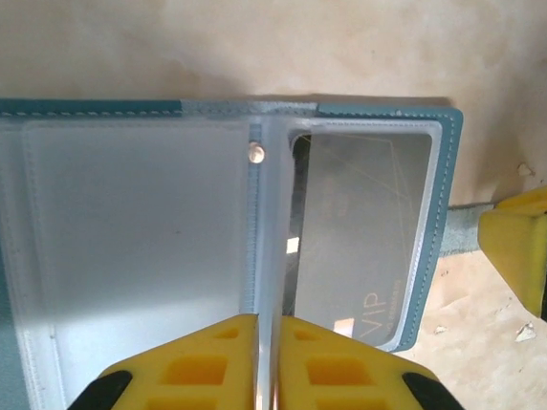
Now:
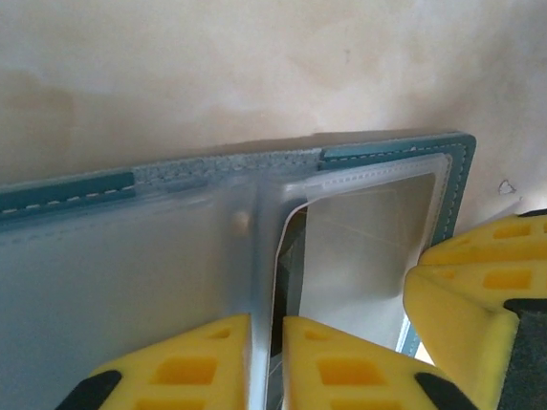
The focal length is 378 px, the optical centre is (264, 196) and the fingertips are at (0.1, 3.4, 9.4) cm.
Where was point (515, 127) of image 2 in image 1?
[525, 116]
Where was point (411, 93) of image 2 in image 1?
[424, 82]
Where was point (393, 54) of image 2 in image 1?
[408, 54]
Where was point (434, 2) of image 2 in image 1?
[438, 17]
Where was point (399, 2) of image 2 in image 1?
[410, 17]
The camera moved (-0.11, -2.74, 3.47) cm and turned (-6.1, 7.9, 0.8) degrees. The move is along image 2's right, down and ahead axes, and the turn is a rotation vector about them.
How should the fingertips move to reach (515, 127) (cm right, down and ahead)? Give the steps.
Match in image 1: (525, 116)
Lens distortion: small
Corrected for the turn = (525, 116) rotated by (6.1, -7.9, -0.8) degrees = (459, 78)
Shift in x = 459 − 515 = -56 px
Pixels from centre = 459 − 264 = 195 px
Depth = (focal length × move right − pixels from centre × move ahead) ÷ shift = (378 × (-0.11) − 195 × 3.47) ÷ (-56) = (-41.58 − 676.65) ÷ (-56) = -718.23 ÷ (-56) = 12.8 cm
Right of the camera ≈ 8.7 cm
Down from the camera ≈ -2.4 cm
From the fingertips = (right, down, depth) − fingertips = (8.7, -2.4, 12.8) − (0.1, 3.4, 9.4) = (8.6, -5.8, 3.4) cm
Between the fingers? no
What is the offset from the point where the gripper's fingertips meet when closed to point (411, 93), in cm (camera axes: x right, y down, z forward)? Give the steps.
Match in image 1: (424, 82)
Lens distortion: small
Corrected for the turn = (424, 82) rotated by (6.1, -7.9, -0.8) degrees = (368, 41)
Shift in y = 41 − 93 = -52 px
Pixels from centre = 41 − 196 = -155 px
Depth = (focal length × move down − pixels from centre × move ahead) ÷ shift = (378 × (-2.74) − (-155) × 3.47) ÷ (-52) = (-1035.72 − (-537.85)) ÷ (-52) = -497.87 ÷ (-52) = 9.6 cm
Right of the camera = (x − centre x) × depth ÷ focal length = (411 − 264) × 9.6 ÷ 378 = 3.7 cm
Down from the camera = (y − centre y) × depth ÷ focal length = (93 − 196) × 9.6 ÷ 378 = -2.6 cm
From the fingertips = (right, down, depth) − fingertips = (3.7, -2.6, 9.6) − (0.1, 3.4, 9.4) = (3.6, -6.0, 0.2) cm
Between the fingers? no
